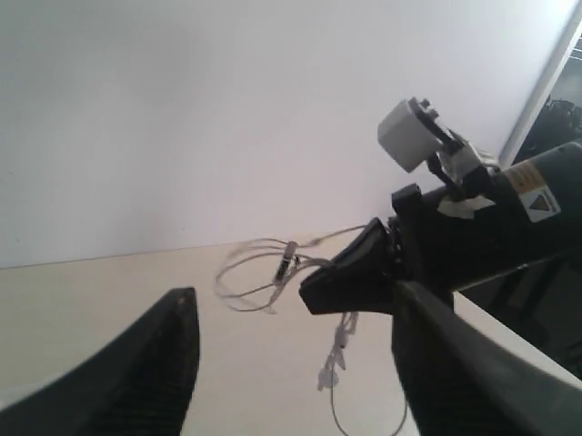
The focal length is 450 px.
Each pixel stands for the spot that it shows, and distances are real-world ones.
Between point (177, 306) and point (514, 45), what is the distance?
3.730 feet

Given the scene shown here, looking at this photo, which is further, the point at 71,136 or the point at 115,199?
the point at 115,199

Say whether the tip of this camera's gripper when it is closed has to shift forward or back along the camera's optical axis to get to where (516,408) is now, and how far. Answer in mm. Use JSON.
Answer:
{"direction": "back", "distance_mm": 57}

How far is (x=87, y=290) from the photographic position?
62.6 centimetres

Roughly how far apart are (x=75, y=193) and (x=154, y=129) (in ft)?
0.442

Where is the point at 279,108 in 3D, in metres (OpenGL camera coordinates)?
(-0.015, 0.146, -0.730)

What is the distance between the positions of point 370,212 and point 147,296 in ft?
1.931

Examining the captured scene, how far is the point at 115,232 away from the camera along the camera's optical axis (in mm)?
682

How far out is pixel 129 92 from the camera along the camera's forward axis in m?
0.573

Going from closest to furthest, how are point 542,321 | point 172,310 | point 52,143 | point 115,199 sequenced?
point 172,310 → point 52,143 → point 115,199 → point 542,321

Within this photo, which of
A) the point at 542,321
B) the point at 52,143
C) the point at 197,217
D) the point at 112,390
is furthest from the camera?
the point at 542,321

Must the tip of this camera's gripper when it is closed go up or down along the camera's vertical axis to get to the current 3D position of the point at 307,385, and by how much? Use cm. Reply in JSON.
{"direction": "down", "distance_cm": 21.7}

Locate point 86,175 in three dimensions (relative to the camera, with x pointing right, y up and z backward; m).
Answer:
(-0.270, 0.029, -0.603)

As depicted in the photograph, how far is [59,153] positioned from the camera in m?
0.567

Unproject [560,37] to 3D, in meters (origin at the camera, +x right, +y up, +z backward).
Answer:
(0.684, 0.403, -1.137)

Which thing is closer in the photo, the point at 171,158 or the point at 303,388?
the point at 303,388

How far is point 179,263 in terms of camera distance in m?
0.751

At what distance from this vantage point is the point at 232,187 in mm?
769

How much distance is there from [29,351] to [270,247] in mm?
466

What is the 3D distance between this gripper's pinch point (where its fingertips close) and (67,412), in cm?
6.4

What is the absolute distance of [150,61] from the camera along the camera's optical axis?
56.7 centimetres

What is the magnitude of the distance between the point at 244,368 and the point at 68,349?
213 millimetres

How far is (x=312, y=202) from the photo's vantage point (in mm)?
917

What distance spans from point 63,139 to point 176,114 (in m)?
0.148

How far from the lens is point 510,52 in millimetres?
1035

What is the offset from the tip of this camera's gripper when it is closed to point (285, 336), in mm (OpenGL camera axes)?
(-7, -176, -551)

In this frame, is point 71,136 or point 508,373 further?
point 71,136
